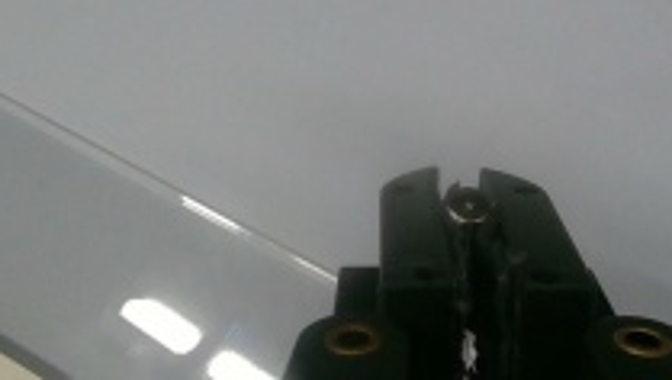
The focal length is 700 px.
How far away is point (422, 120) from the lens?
7.13 inches

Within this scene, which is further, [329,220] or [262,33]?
[262,33]

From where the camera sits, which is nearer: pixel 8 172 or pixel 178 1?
pixel 8 172

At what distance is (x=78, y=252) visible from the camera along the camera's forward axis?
17.6 centimetres

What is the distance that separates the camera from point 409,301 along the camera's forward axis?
0.078m

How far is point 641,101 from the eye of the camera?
0.567 feet

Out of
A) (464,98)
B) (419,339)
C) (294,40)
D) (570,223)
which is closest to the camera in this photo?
(419,339)

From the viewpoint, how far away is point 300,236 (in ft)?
0.552

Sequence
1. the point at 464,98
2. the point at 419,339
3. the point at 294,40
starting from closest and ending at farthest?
1. the point at 419,339
2. the point at 464,98
3. the point at 294,40

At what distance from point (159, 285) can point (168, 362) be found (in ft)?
0.065

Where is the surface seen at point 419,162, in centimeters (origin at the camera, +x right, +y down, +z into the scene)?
(2.1, -0.7, 17.4)

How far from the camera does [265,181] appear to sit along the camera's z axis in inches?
7.04

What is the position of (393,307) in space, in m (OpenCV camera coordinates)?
(0.007, 0.013, 0.078)

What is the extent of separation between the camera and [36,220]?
18.5cm

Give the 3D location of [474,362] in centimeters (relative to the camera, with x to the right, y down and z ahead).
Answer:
(1.8, 2.2, 8.8)

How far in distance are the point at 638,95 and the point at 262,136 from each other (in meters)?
0.098

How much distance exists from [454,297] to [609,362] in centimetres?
1.9

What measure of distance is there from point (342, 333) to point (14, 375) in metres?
0.115

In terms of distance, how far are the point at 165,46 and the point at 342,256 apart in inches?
3.63

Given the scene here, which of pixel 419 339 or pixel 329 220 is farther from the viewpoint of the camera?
pixel 329 220

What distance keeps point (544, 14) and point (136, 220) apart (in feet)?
0.407

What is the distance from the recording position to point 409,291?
78 millimetres

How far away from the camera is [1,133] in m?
0.204
